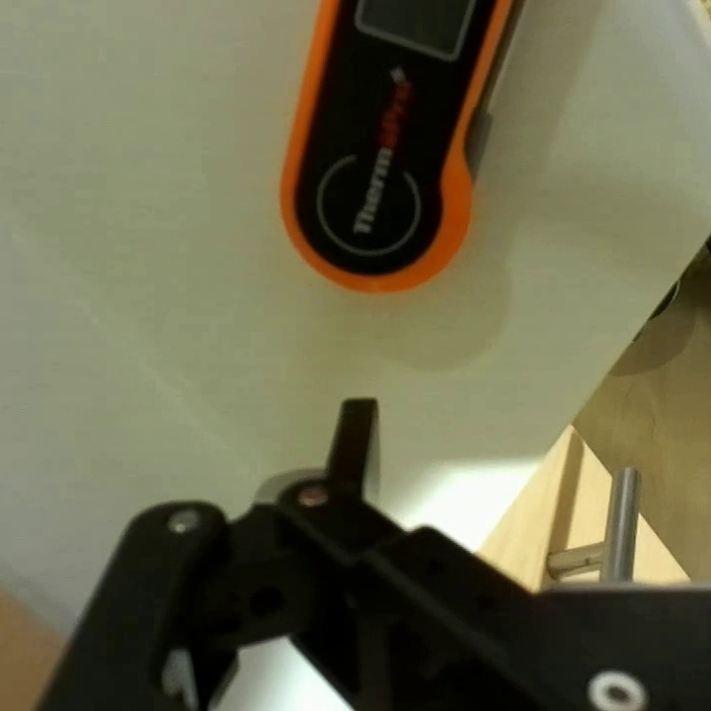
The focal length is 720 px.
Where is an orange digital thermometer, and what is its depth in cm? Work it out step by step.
Pixel: (387, 136)
Opposite edges: (298, 113), (476, 153)
Size in pixels = sqrt((476 - 298)**2 + (153 - 113)**2) = 182 px
Physical size ~ 3.7 cm
Distance from the camera = focal length * physical size / size in pixels = 720 * 3.7 / 182 = 14.6 cm
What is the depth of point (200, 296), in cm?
17.9
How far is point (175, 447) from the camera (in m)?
0.188
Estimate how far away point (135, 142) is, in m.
0.161
